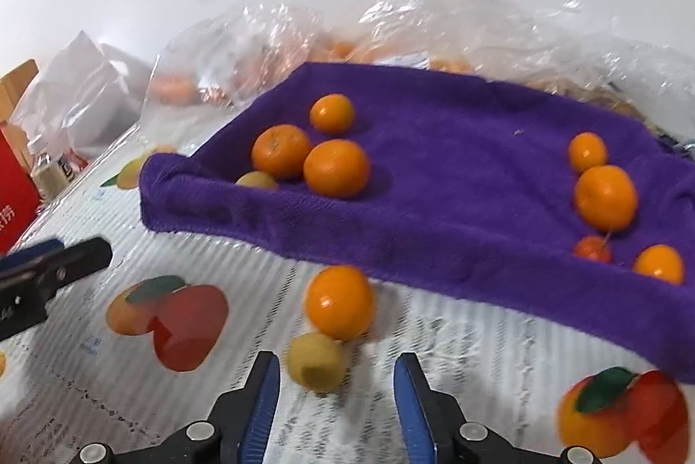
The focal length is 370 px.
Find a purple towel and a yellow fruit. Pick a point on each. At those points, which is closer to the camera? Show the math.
Purple towel: at (448, 198), depth ≈ 21.5 cm
Yellow fruit: at (316, 361), depth ≈ 14.1 cm
Depths: 14.1 < 21.5
Closer to the camera: yellow fruit
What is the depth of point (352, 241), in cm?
17.6
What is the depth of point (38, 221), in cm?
27.5
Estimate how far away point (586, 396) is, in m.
0.129
